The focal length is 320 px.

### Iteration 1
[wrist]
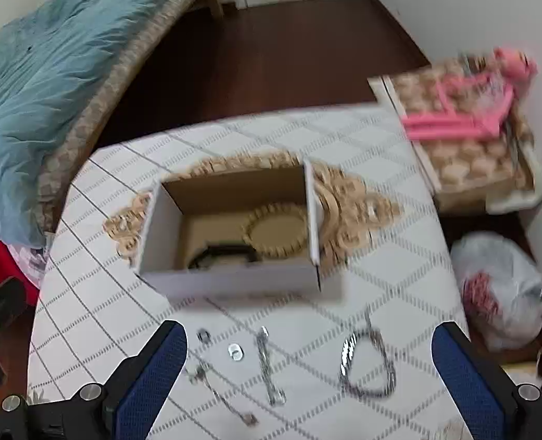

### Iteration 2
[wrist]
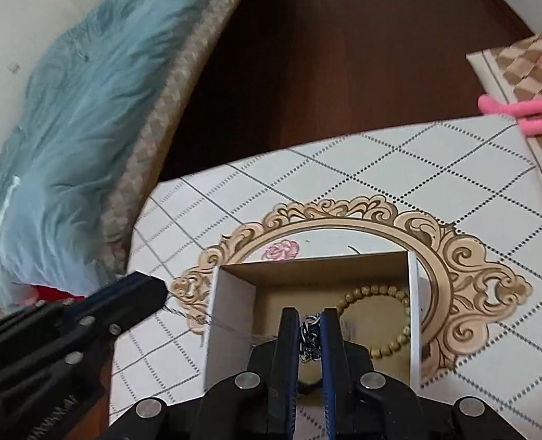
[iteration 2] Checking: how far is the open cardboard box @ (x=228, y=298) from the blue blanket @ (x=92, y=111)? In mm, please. The distance of the open cardboard box @ (x=228, y=298) from the blue blanket @ (x=92, y=111) is about 563 mm.
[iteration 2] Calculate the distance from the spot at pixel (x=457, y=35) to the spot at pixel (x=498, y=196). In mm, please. The vector from the spot at pixel (x=457, y=35) to the spot at pixel (x=498, y=196) has a length of 1129 mm.
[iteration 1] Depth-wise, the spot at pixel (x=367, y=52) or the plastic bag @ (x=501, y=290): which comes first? Looking at the spot at pixel (x=367, y=52) and the plastic bag @ (x=501, y=290), the camera sits closer to the plastic bag @ (x=501, y=290).
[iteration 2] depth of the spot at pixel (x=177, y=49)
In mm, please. The spot at pixel (x=177, y=49) sits 806 mm from the camera.
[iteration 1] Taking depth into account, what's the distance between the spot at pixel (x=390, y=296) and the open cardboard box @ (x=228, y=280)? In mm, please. Going straight from the spot at pixel (x=390, y=296) to the open cardboard box @ (x=228, y=280) covers 169 mm.
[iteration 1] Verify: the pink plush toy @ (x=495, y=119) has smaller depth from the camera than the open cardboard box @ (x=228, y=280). no
